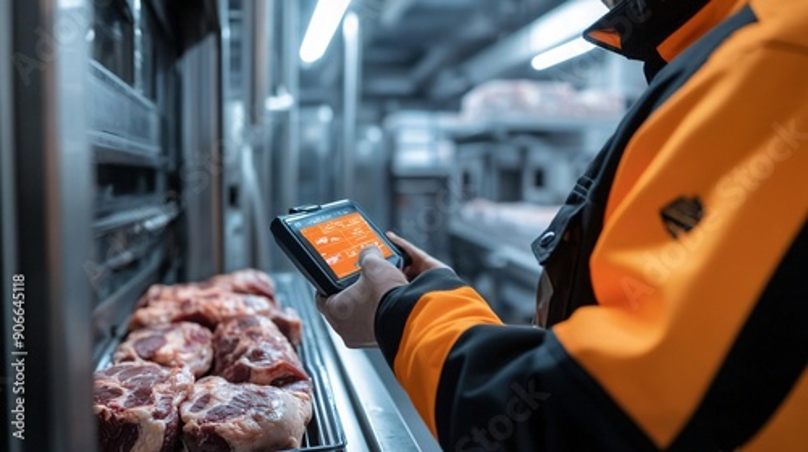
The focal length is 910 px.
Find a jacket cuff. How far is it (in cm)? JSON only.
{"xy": [404, 305], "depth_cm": 99.9}
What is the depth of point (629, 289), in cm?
86.2
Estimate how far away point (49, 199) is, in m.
0.74
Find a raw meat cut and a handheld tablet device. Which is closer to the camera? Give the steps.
Raw meat cut: pixel (170, 346), depth ~ 135.0 cm
Handheld tablet device: pixel (330, 242), depth ~ 114.0 cm
Comparison: 114.0 < 135.0
Closer: handheld tablet device
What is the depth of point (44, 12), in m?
0.73
